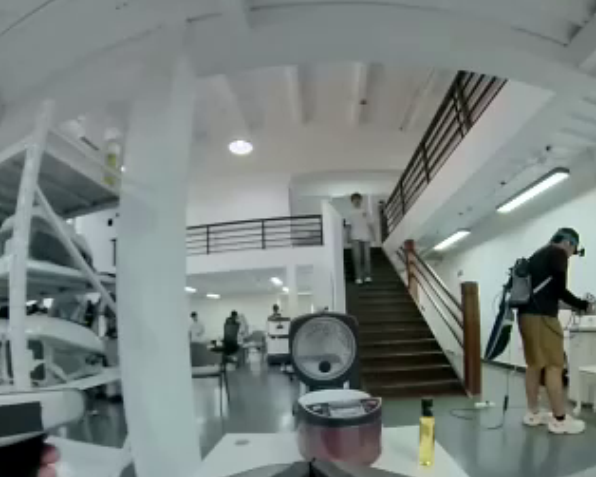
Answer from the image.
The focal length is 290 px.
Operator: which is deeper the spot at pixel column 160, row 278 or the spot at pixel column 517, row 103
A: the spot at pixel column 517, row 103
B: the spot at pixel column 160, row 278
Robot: A
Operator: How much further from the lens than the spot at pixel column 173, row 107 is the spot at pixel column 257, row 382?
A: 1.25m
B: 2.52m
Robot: B
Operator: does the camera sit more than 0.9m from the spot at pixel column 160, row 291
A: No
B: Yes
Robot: B
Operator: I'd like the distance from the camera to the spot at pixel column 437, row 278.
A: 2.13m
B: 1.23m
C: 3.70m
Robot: C
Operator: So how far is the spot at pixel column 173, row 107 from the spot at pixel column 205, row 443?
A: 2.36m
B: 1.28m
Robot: A
